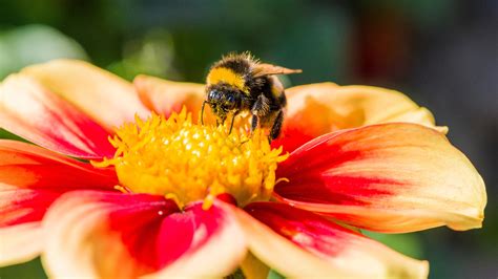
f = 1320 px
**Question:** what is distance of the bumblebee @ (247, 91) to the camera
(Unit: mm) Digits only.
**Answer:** 180

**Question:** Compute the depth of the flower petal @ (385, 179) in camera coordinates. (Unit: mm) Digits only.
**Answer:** 171

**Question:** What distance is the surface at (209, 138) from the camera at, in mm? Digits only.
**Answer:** 172

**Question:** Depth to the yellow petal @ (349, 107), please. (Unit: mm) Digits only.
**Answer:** 193

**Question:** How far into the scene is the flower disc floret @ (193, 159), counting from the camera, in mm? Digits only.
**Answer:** 168

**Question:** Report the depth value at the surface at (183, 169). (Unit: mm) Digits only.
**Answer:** 166

